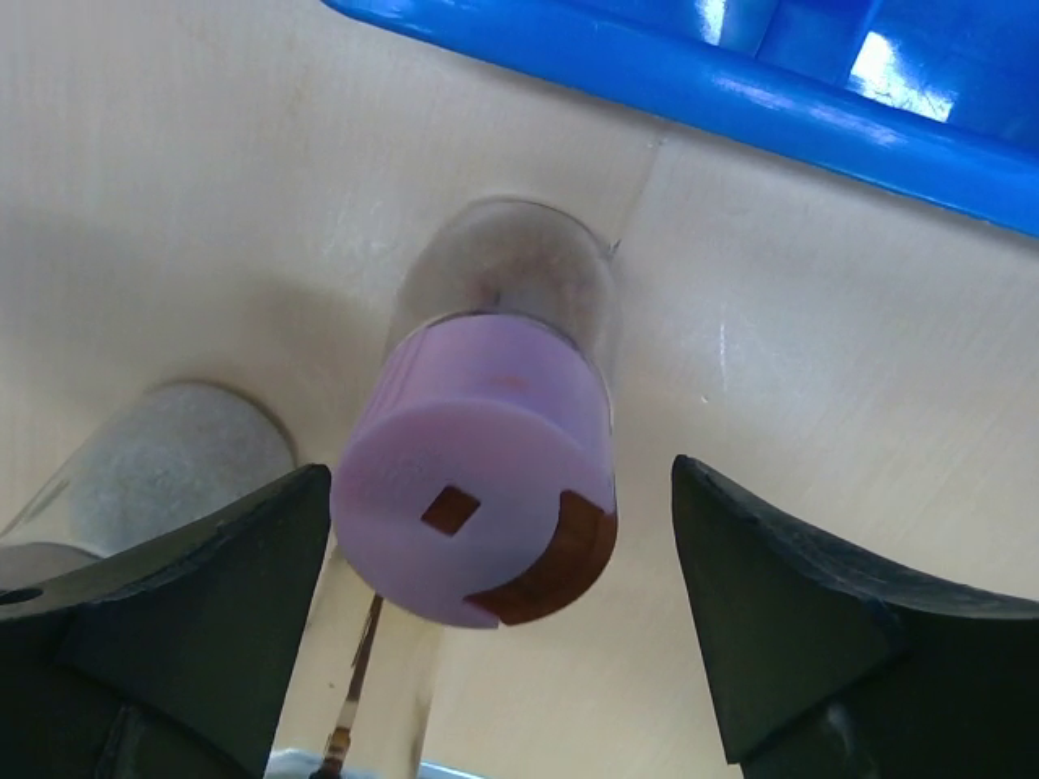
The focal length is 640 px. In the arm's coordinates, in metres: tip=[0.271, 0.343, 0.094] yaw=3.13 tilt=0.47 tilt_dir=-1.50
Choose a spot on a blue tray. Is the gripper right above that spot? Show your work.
Blue tray: at (903, 60)
Going straight down, the gripper lands at: (500, 476)
Error right in the image: about 0.099 m
Error up in the image: about 0.089 m
Image right, in the arm's axes = (cos(yaw), sin(yaw)) = (cos(3.13), sin(3.13)) = (-1.000, 0.012)
Image up, in the arm's axes = (-sin(yaw), cos(yaw)) = (-0.012, -1.000)
Move = error right * image right + error up * image up = 0.099 * (-1.000, 0.012) + 0.089 * (-0.012, -1.000) = (-0.100, -0.088) m
Target = tip + move = (0.271, 0.343) + (-0.100, -0.088) = (0.171, 0.255) m
Length of the move = sqrt((-0.100)^2 + (-0.088)^2) = 0.133 m
Lined up (within 0.02 m)? 0.133 >= 0.02, so no
